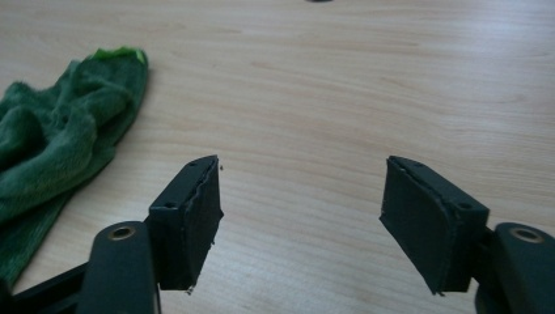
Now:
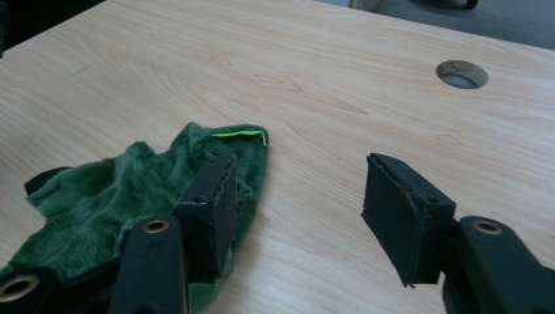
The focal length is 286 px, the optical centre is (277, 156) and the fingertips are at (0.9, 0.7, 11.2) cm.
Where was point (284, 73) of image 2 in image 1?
[169, 19]
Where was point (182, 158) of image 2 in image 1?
[66, 90]
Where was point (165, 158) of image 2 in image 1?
[49, 93]
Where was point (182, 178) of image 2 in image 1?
[66, 104]
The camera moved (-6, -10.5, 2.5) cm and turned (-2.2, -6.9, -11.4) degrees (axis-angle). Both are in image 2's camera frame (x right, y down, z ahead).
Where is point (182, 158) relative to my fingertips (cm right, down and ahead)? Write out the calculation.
Same point in image 1: (66, 90)
Lens distortion: small
Without the rotation = (66, 90) rotated by (2.2, 6.9, 11.4) degrees = (129, 49)
Parallax in y = 49 - 158 = -109 px
Pixels from centre = 49 - 156 = -107 px
Depth = (focal length · move down - pixels from centre · move ahead) / parallax = (286 · (-10.5) - (-107) · 2.5) / (-109) = (-3003 - (-267.5)) / (-109) = -2735.5 / (-109) = 25.1 cm
Right of the camera = (x - centre x) · depth / focal length = (182 - 277) · 25.1 / 286 = -8.3 cm
Down from the camera = (y - centre y) · depth / focal length = (158 - 156) · 25.1 / 286 = 0.2 cm
Offset = (right, down, depth) - fingertips = (-8.3, 0.2, 25.1) - (0.9, 0.7, 11.2) = (-9.2, -0.5, 13.9) cm
Between the fingers? no
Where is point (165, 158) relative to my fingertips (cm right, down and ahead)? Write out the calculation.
Same point in image 1: (49, 93)
Lens distortion: small
Without the rotation = (49, 93) rotated by (2.2, 6.9, 11.4) degrees = (115, 49)
Parallax in y = 49 - 158 = -109 px
Pixels from centre = 49 - 156 = -107 px
Depth = (focal length · move down - pixels from centre · move ahead) / parallax = (286 · (-10.5) - (-107) · 2.5) / (-109) = (-3003 - (-267.5)) / (-109) = -2735.5 / (-109) = 25.1 cm
Right of the camera = (x - centre x) · depth / focal length = (165 - 277) · 25.1 / 286 = -9.8 cm
Down from the camera = (y - centre y) · depth / focal length = (158 - 156) · 25.1 / 286 = 0.2 cm
Offset = (right, down, depth) - fingertips = (-9.8, 0.2, 25.1) - (0.9, 0.7, 11.2) = (-10.7, -0.5, 13.9) cm
Between the fingers? no
